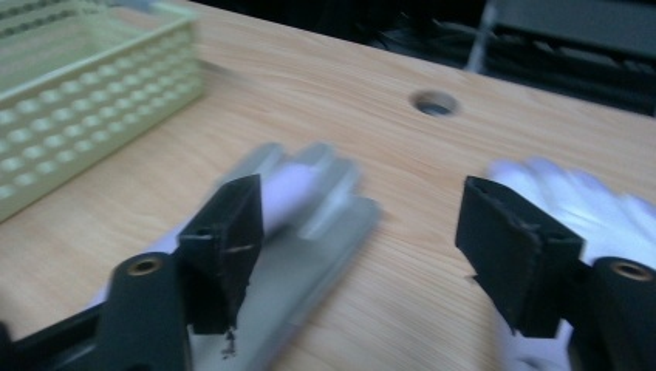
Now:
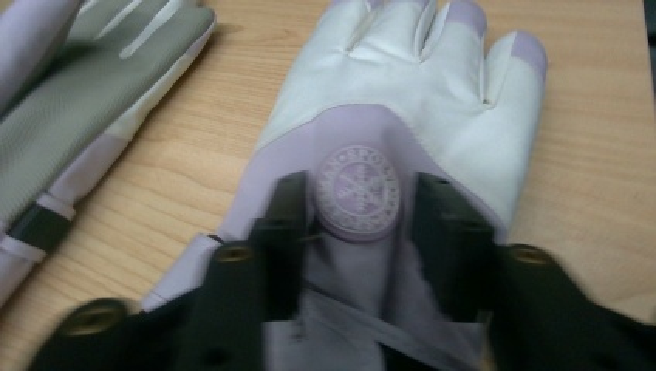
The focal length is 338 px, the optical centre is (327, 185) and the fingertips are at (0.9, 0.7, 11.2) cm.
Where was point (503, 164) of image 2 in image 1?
out of view
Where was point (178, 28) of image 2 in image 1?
[354, 220]
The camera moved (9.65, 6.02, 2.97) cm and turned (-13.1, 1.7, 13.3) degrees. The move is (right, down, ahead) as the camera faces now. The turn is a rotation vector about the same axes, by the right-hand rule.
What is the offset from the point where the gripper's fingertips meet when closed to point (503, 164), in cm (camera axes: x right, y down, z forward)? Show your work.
Same point in image 1: out of view, so can't triangulate
Depth ≈ 11.6 cm
Right of the camera = (x - centre x) * depth / focal length = (503 - 327) * 11.6 / 338 = 6.0 cm
Down from the camera = (y - centre y) * depth / focal length = (164 - 185) * 11.6 / 338 = -0.7 cm
Offset = (right, down, depth) - fingertips = (6.0, -0.7, 11.6) - (0.9, 0.7, 11.2) = (5.1, -1.4, 0.4) cm
Would the fingertips close on that exact spot? no
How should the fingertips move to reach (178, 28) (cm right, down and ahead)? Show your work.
Same point in image 1: (354, 220)
Lens distortion: small
With the camera's turn undone = (354, 220) rotated by (13.1, -1.7, -13.3) degrees = (342, 137)
Disparity in x = 342 - 178 = 164 px
Pixels from centre = 342 - 327 = 15 px
Depth = (focal length * move right - pixels from centre * move ahead) / disparity = (338 * 9.65 - 15 * 2.97) / 164 = (3261.7 - 44.55) / 164 = 3217.15 / 164 = 19.6 cm
Right of the camera = (x - centre x) * depth / focal length = (178 - 327) * 19.6 / 338 = -8.6 cm
Down from the camera = (y - centre y) * depth / focal length = (28 - 185) * 19.6 / 338 = -9.1 cm
Offset = (right, down, depth) - fingertips = (-8.6, -9.1, 19.6) - (0.9, 0.7, 11.2) = (-9.5, -9.8, 8.4) cm
Would the fingertips close on that exact spot? no
